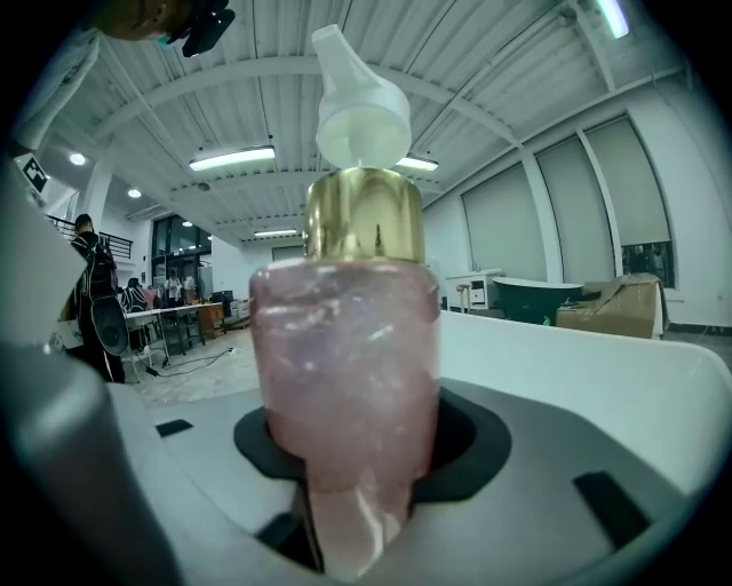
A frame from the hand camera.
the spot at pixel (448,156) distance from viewpoint: 2.43 m
the spot at pixel (471,158) distance from viewpoint: 2.42 m
the spot at pixel (307,142) distance from viewpoint: 1.93 m
the spot at pixel (464,189) distance from viewpoint: 3.12 m
the spot at pixel (247,171) distance from viewpoint: 2.19 m
the spot at pixel (323,159) distance from viewpoint: 2.36 m
measured distance the spot at pixel (247,171) to the spot at pixel (307,142): 1.19 m
